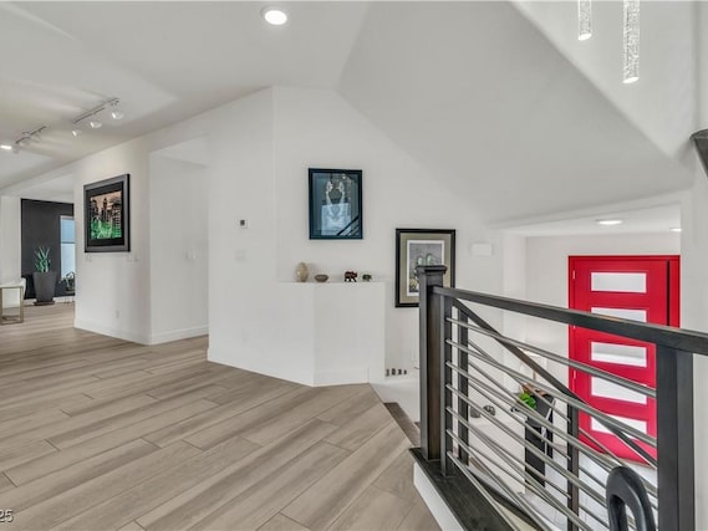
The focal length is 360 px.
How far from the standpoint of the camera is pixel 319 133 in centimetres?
347

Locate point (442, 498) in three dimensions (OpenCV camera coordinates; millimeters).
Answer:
(373, 990, 1559)

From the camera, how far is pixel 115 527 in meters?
1.50

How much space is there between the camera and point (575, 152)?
2.38m

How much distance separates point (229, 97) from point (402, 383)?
328 centimetres

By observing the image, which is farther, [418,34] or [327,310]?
[327,310]

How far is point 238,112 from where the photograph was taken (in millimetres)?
3632

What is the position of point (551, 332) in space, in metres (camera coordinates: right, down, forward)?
(2.57, 0.88, 4.83)

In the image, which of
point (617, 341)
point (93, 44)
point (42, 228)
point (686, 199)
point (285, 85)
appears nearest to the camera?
point (686, 199)

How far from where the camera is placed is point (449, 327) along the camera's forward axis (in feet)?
5.75

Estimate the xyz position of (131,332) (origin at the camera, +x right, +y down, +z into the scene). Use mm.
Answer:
(-3015, 908, 4797)

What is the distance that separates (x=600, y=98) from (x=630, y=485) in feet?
6.43

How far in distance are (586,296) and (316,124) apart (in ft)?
12.8

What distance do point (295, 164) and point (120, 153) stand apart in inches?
123

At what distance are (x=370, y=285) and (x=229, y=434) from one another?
169 centimetres

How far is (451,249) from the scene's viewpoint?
3.78 meters

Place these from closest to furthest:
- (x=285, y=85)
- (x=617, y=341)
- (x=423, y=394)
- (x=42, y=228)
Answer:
(x=423, y=394), (x=285, y=85), (x=617, y=341), (x=42, y=228)

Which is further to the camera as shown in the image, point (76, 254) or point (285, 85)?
point (76, 254)

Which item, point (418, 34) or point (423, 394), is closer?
point (423, 394)

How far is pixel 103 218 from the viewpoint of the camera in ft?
16.8

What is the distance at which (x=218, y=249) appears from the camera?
383cm

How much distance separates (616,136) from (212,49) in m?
2.83

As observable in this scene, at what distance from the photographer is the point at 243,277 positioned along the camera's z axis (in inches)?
142
